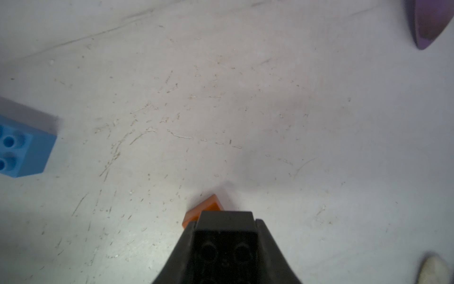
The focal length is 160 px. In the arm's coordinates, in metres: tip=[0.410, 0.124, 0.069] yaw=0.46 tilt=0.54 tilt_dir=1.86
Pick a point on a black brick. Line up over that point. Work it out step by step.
Black brick: at (226, 243)
Going straight down, the gripper lands at: (225, 229)
Offset right in the image ~ -0.002 m
Offset up in the image ~ 0.001 m
Image right, in the arm's axes = (cos(yaw), sin(yaw)) = (cos(0.46), sin(0.46)) = (0.896, 0.444)
Image up, in the arm's axes = (-sin(yaw), cos(yaw)) = (-0.444, 0.896)
Move = offset right * image right + offset up * image up = -0.002 * (0.896, 0.444) + 0.001 * (-0.444, 0.896) = (-0.002, 0.000) m
New position = tip + move = (0.410, 0.124) + (-0.002, 0.000) = (0.408, 0.124) m
Distance to move = sqrt((-0.002)**2 + 0.000**2) = 0.002 m
Lined up before moving (within 0.02 m)? 0.002 < 0.02, so yes
